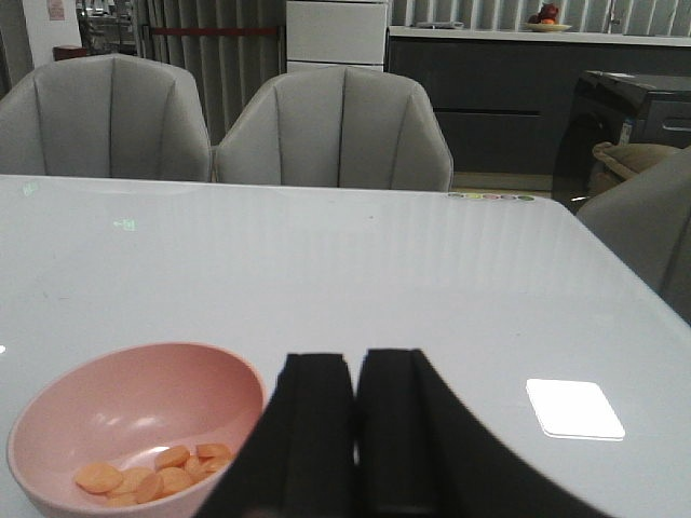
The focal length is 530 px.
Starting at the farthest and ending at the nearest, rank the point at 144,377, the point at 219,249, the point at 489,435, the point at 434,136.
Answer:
the point at 434,136, the point at 219,249, the point at 144,377, the point at 489,435

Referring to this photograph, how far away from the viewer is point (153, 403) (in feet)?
1.180

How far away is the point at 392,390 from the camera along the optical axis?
10.1 centimetres

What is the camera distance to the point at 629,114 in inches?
64.68

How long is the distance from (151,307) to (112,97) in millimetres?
803

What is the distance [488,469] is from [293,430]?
0.031m

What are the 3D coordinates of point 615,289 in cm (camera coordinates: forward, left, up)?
(58.6, -29.9, -4.7)

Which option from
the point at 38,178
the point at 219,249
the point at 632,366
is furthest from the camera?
the point at 38,178

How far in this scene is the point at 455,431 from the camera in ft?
0.272

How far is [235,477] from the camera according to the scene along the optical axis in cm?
7.5

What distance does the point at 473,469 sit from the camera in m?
0.073

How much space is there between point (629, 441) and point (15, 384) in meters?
0.451

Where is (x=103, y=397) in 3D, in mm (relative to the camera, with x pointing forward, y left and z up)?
(345, 154, -97)

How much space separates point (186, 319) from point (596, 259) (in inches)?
19.14

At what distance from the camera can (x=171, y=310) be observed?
516mm

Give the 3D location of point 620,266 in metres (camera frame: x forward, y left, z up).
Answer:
(0.641, -0.332, -0.023)

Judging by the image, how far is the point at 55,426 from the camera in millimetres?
319

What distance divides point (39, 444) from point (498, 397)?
312 millimetres

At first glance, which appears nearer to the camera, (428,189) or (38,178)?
(38,178)

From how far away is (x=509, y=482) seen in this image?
0.230 ft

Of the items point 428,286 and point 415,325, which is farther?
point 428,286

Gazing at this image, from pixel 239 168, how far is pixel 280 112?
15.6cm

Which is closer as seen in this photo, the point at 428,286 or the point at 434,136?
the point at 428,286
